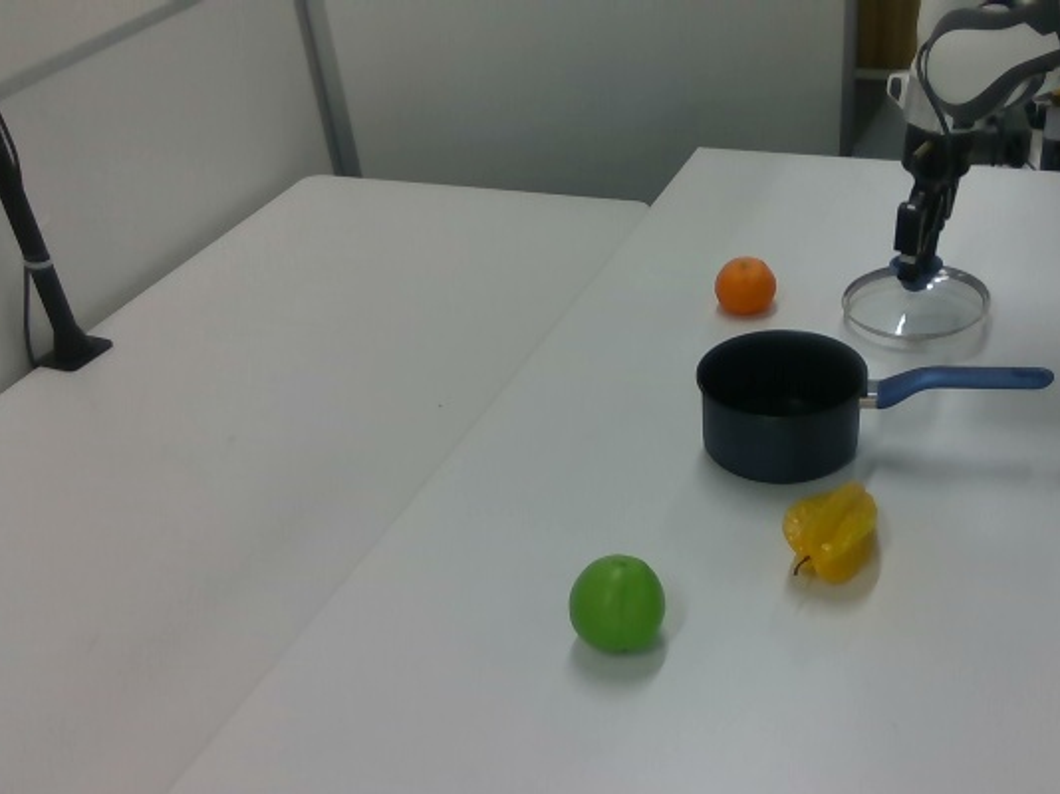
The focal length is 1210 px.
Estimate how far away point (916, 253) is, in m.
1.338
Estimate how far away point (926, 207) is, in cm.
132.6
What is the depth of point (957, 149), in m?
1.290
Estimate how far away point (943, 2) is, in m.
1.203
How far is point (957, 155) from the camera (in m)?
1.295
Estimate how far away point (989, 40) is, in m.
1.094
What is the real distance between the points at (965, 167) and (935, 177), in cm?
3.5
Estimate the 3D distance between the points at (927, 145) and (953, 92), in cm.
16.7
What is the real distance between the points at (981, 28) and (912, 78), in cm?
17.5
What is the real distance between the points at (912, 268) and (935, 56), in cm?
28.8
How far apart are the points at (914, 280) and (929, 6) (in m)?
0.301
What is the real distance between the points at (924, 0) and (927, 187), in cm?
19.2
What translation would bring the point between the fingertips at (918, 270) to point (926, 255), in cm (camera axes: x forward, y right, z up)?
1.5, 1.3, 2.1
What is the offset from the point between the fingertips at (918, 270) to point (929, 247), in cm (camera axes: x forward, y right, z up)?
0.8, 1.6, 2.9
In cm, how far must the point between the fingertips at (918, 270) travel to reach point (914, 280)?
3.5
